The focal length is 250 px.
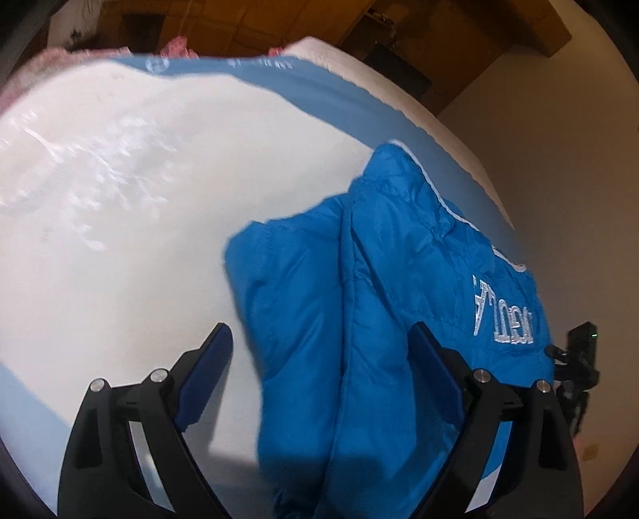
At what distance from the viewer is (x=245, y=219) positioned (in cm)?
14.4

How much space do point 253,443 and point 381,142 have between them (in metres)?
0.357

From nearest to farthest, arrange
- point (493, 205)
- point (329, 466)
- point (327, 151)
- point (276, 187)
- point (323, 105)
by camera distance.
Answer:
point (329, 466), point (276, 187), point (327, 151), point (323, 105), point (493, 205)

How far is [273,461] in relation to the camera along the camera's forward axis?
0.082 meters

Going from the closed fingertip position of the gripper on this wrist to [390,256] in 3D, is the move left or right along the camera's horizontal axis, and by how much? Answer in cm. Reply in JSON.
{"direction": "right", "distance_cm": 4.0}

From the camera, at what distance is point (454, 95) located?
1917 millimetres

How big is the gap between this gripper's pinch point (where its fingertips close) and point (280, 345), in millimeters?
32

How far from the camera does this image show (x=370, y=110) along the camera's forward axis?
0.370 meters

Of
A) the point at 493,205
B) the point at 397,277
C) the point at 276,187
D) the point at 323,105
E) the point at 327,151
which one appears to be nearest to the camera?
the point at 397,277

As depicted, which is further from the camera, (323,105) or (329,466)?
(323,105)

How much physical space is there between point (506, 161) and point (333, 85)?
5.439 feet

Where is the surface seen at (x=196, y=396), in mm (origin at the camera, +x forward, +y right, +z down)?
(67, -43, 46)

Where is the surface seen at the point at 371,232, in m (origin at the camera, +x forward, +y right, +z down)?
(0.136, 0.029, -0.017)

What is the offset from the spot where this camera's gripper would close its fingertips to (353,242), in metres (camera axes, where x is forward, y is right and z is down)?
(0.003, 0.018, -0.046)

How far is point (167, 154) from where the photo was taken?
0.135m

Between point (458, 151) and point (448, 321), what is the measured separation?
31.71 inches

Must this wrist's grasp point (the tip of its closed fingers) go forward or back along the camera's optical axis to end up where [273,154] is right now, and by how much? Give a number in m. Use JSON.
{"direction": "forward", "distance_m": 0.052}

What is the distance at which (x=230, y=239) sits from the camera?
0.436 ft

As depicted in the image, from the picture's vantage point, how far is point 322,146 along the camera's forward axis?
22.2 cm

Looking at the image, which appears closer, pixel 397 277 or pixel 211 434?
pixel 211 434

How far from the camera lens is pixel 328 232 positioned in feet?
0.470

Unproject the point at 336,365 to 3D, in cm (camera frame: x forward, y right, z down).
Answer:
(10.7, 0.8, 4.8)

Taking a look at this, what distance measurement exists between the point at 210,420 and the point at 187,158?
16.0 centimetres

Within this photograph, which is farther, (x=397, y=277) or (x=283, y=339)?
(x=397, y=277)

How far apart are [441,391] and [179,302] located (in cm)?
12.1

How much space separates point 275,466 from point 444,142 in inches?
31.80

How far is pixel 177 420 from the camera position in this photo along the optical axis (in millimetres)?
51
